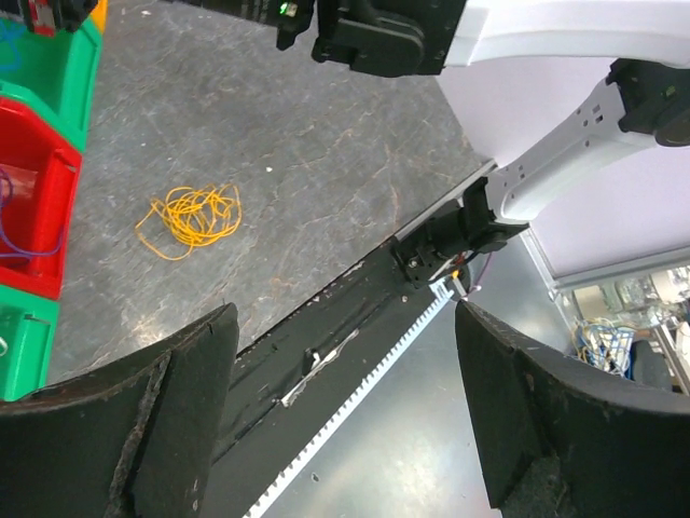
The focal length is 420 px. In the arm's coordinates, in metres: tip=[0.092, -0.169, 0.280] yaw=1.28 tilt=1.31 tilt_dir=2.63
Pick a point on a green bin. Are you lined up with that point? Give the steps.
Green bin: at (27, 315)
Going straight down, the gripper lands at: (145, 377)
Error right in the picture: about -0.089 m
Error up in the picture: about 0.031 m
Picture right, in the arm's axes = (cos(yaw), sin(yaw)) = (cos(1.28), sin(1.28)) = (0.287, 0.958)
Picture up, in the arm's axes = (-sin(yaw), cos(yaw)) = (-0.958, 0.287)
Move = error right * picture right + error up * picture up = -0.089 * (0.287, 0.958) + 0.031 * (-0.958, 0.287) = (-0.055, -0.076) m
New position = tip + move = (0.092, -0.169) + (-0.055, -0.076) = (0.037, -0.245) m
Distance to move = sqrt((-0.055)^2 + (-0.076)^2) = 0.094 m
Lined up (within 0.02 m)? 0.094 >= 0.02, so no
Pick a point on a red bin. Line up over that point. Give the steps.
Red bin: at (39, 164)
Going straight down, the gripper lands at: (145, 377)
Error right in the picture: about -0.106 m
Error up in the picture: about 0.152 m
Picture right, in the arm's axes = (cos(yaw), sin(yaw)) = (cos(1.28), sin(1.28)) = (0.287, 0.958)
Picture up, in the arm's axes = (-sin(yaw), cos(yaw)) = (-0.958, 0.287)
Move = error right * picture right + error up * picture up = -0.106 * (0.287, 0.958) + 0.152 * (-0.958, 0.287) = (-0.176, -0.058) m
New position = tip + move = (0.092, -0.169) + (-0.176, -0.058) = (-0.084, -0.227) m
Distance to move = sqrt((-0.176)^2 + (-0.058)^2) = 0.185 m
Lined up to begin with (within 0.02 m)? 0.185 >= 0.02, so no
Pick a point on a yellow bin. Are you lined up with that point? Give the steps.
Yellow bin: at (101, 15)
Going straight down, the gripper lands at: (145, 377)
Error right in the picture: about -0.093 m
Error up in the picture: about 0.302 m
Picture right, in the arm's axes = (cos(yaw), sin(yaw)) = (cos(1.28), sin(1.28)) = (0.287, 0.958)
Picture up, in the arm's axes = (-sin(yaw), cos(yaw)) = (-0.958, 0.287)
Move = error right * picture right + error up * picture up = -0.093 * (0.287, 0.958) + 0.302 * (-0.958, 0.287) = (-0.316, -0.002) m
New position = tip + move = (0.092, -0.169) + (-0.316, -0.002) = (-0.224, -0.171) m
Distance to move = sqrt((-0.316)^2 + (-0.002)^2) = 0.316 m
Lined up (within 0.02 m)? 0.316 >= 0.02, so no
